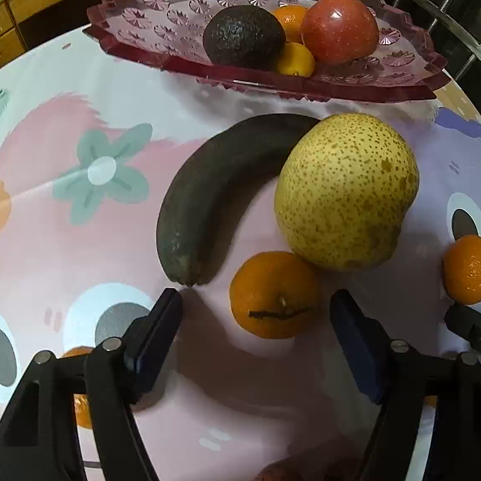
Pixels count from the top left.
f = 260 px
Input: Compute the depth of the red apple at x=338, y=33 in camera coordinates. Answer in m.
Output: Roughly 0.134 m.
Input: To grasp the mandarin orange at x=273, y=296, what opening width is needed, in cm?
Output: Around 3.9 cm across.
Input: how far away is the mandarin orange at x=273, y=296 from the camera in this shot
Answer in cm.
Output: I'd estimate 9.6 cm.
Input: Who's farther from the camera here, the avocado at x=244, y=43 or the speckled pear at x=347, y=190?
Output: The avocado.
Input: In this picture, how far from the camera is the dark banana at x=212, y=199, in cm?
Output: 11.7 cm or so.
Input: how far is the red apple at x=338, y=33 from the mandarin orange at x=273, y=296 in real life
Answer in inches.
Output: Straight line: 6.7 in.
